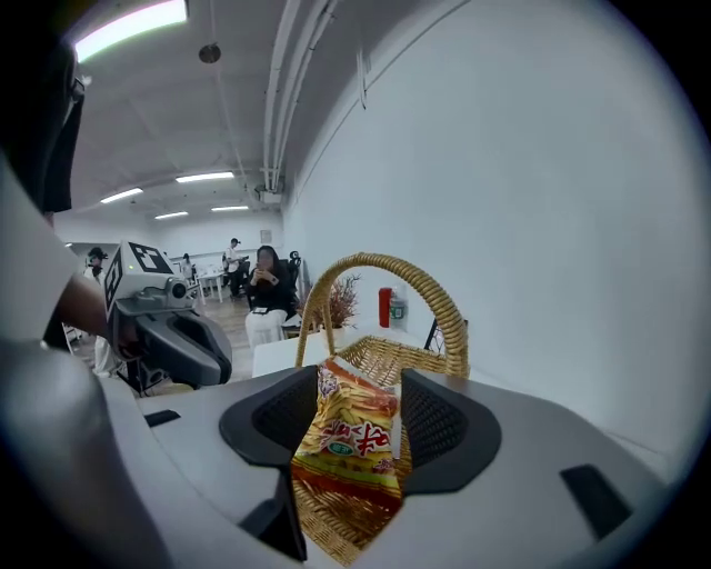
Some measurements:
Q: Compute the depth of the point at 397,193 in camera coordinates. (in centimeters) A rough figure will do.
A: About 67 cm
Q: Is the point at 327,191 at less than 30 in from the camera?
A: No
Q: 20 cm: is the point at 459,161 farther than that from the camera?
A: Yes
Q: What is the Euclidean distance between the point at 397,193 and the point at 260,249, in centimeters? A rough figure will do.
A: About 142 cm
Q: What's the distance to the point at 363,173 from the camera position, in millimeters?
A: About 873 mm
